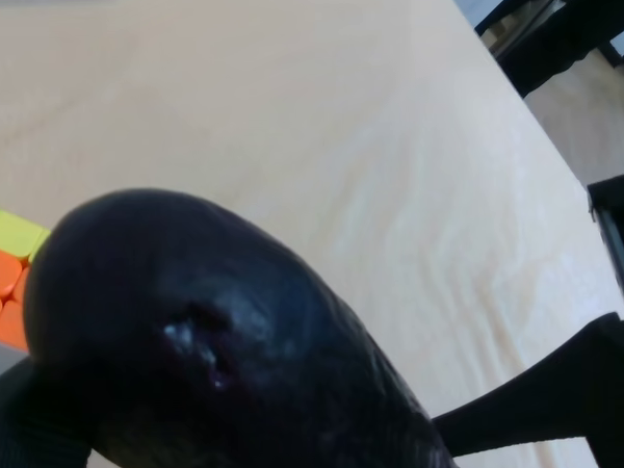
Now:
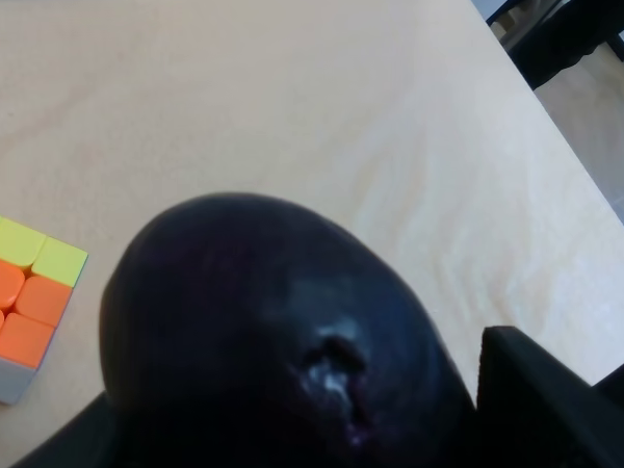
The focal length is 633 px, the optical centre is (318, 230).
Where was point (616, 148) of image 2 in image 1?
[609, 153]
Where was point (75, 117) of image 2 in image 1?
[70, 119]
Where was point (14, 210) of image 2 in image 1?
[11, 207]
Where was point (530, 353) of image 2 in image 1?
on the gripper
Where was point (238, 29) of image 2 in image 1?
[228, 35]
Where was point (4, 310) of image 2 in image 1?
[2, 298]
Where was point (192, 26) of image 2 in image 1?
[184, 32]
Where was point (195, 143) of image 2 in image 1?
[186, 144]
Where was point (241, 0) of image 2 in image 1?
[231, 8]
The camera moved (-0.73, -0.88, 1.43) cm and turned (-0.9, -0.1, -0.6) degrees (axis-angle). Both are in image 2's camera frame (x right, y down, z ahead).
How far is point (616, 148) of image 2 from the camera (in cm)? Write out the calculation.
Same point in image 1: (609, 153)
Lens distortion: small
Corrected for the turn = (609, 153) rotated by (0.9, 0.1, 0.6) degrees = (612, 146)
Parallax in x = 612 - 616 = -4 px, too small to triangulate
Estimated depth: about 209.6 cm
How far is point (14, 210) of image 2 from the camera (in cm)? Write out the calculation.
Same point in image 1: (11, 207)
Lens distortion: small
Corrected for the turn = (11, 207) rotated by (0.9, 0.1, 0.6) degrees = (12, 194)
Parallax in y = 194 - 210 = -16 px
Pixels from centre = 194 - 230 = -36 px
Depth = (focal length * move down - pixels from centre * move ahead) / parallax = (633 * (-0.88) - (-36) * 1.43) / (-16) = (-557.04 - (-51.48)) / (-16) = -505.56 / (-16) = 31.6 cm
